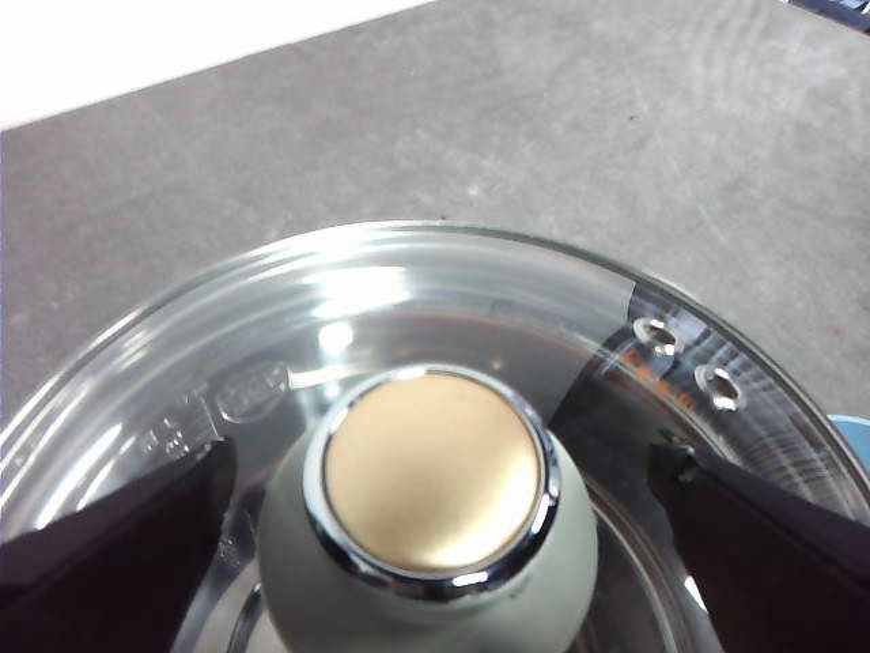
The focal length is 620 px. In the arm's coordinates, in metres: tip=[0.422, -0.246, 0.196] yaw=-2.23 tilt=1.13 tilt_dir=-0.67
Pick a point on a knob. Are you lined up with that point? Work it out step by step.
Knob: pixel (431, 470)
Where the gripper would land if it went straight down: (444, 452)
Offset right in the image ≈ -0.003 m
Offset up in the image ≈ -0.015 m
Image right, in the arm's axes = (cos(yaw), sin(yaw)) = (cos(-2.23), sin(-2.23)) = (-0.612, -0.790)
Image up, in the arm's axes = (-sin(yaw), cos(yaw)) = (0.790, -0.612)
Move = offset right × image right + offset up × image up = -0.003 × (-0.612, -0.790) + (-0.015) × (0.790, -0.612) = (-0.010, 0.012) m
Goal = tip + move = (0.422, -0.246) + (-0.010, 0.012) = (0.412, -0.234) m
Distance to move = √((-0.010)² + 0.012²) = 0.016 m
Lined up (within 0.02 m)? 0.016 < 0.02, so yes
